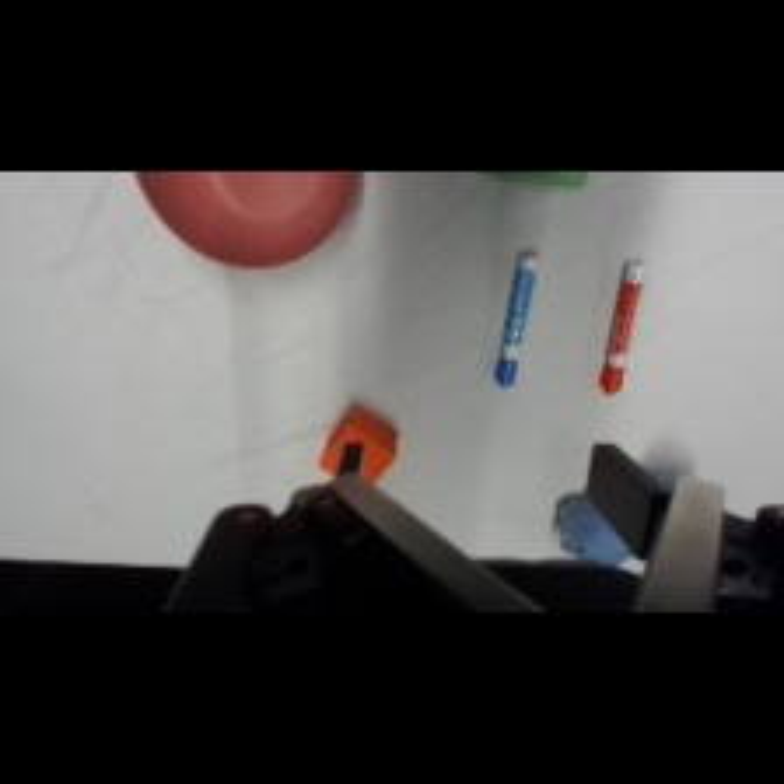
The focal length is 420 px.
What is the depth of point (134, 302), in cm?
40.9
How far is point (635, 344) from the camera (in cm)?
41.0
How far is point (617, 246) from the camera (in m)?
0.38
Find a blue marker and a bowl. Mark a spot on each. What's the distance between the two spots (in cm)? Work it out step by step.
Blue marker: pixel (516, 316), depth ≈ 38.9 cm
Bowl: pixel (250, 215), depth ≈ 37.1 cm
Difference across the image ≈ 25.3 cm
Depth difference = 38.9 - 37.1 = 1.8 cm
Straight-line distance = sqrt(difference across the image^2 + depth difference^2) = sqrt(25.3^2 + 1.8^2) = 25.4 cm
